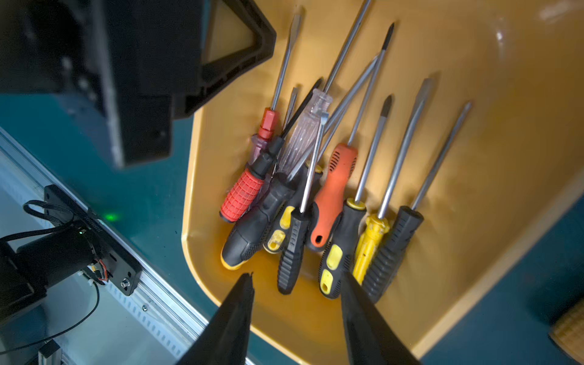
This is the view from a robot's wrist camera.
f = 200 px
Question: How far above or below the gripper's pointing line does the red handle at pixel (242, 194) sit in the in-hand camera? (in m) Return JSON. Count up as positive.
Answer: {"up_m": 0.008}

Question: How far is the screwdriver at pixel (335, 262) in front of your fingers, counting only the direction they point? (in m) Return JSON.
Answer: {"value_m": 0.051}

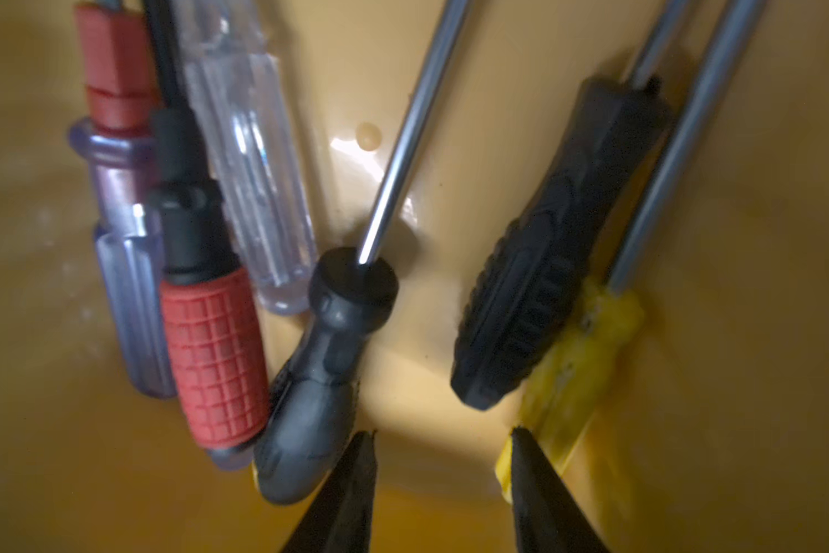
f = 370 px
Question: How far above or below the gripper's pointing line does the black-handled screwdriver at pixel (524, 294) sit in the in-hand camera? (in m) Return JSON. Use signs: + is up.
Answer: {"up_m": 0.043}

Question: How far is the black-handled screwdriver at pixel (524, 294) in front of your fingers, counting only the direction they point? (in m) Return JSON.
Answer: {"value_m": 0.009}

